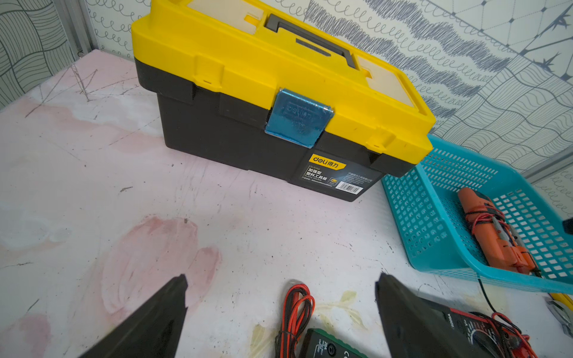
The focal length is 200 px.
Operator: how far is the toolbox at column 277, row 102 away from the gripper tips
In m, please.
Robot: 0.172 metres
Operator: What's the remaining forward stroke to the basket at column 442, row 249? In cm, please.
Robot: 13.9 centimetres
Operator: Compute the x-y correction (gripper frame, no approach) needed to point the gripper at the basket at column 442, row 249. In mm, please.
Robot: Right by 218 millimetres, then down by 121 millimetres
